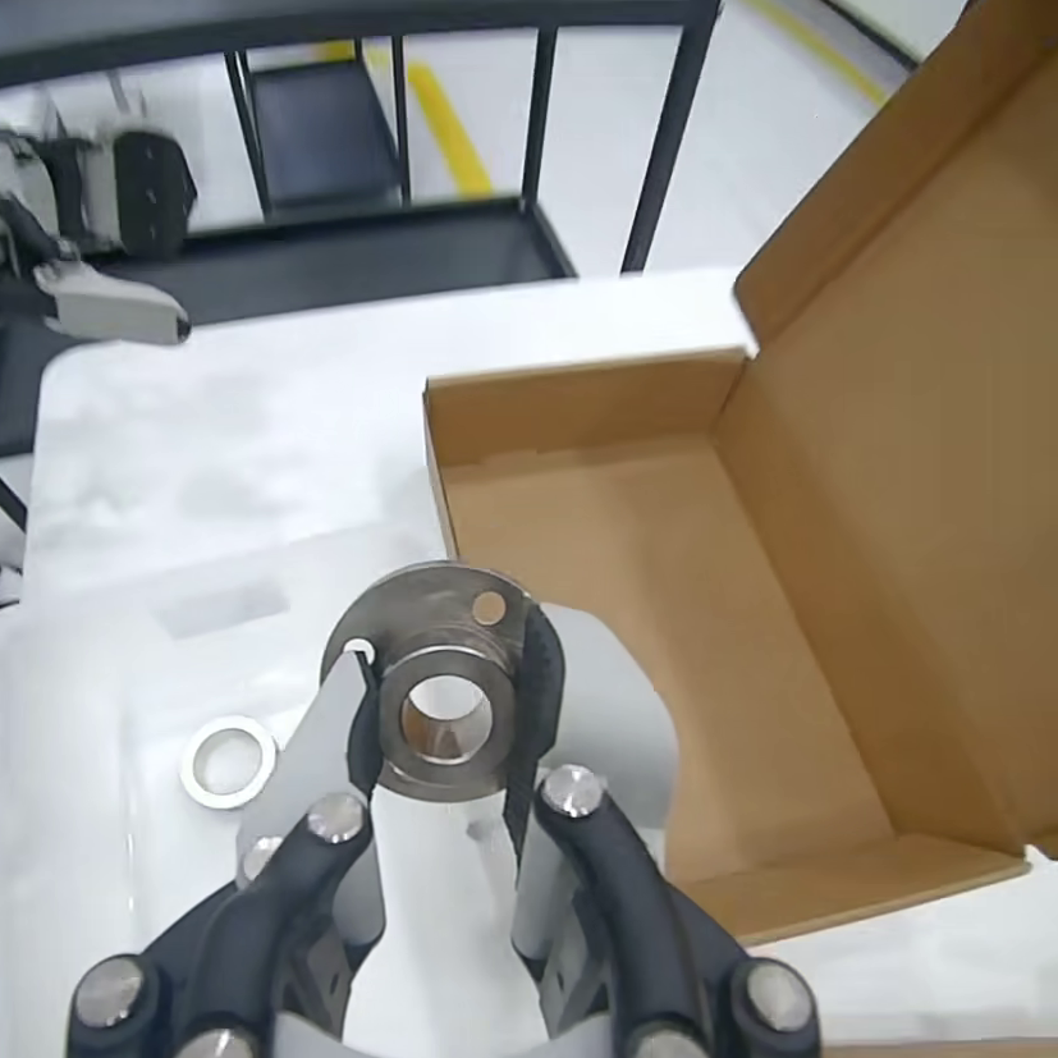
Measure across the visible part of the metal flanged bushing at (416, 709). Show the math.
Actual span ~ 4.9 cm
Opposite edges: (405, 794), (437, 564)
Span in the image = sqrt((437 - 405)**2 + (794 - 564)**2) = 232 px
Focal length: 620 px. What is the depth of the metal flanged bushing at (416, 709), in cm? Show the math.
Distance = focal length * actual span / span in the image = 620 * 4.9 / 232 = 13.1 cm
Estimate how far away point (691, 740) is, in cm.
33.1
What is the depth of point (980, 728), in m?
0.264
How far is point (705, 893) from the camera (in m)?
0.277
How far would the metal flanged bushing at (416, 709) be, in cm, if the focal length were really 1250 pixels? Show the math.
Distance = focal length * actual span / span in the image = 1250 * 4.9 / 232 = 26.4 cm
